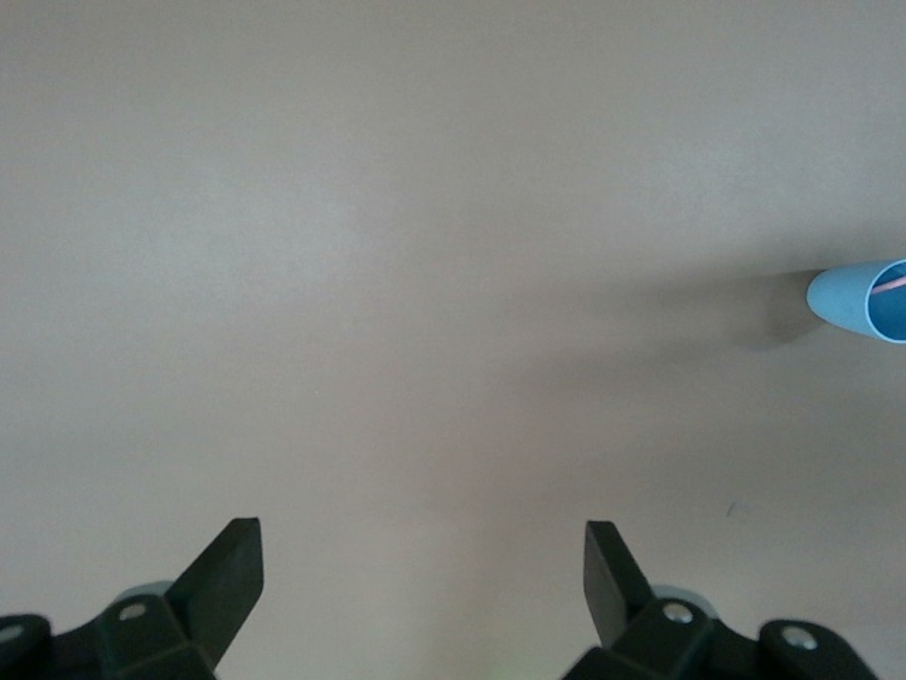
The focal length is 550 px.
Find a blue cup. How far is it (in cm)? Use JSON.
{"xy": [861, 301], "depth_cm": 51.1}
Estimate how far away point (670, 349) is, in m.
0.610
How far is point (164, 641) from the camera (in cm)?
10.0
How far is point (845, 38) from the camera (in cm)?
56.1
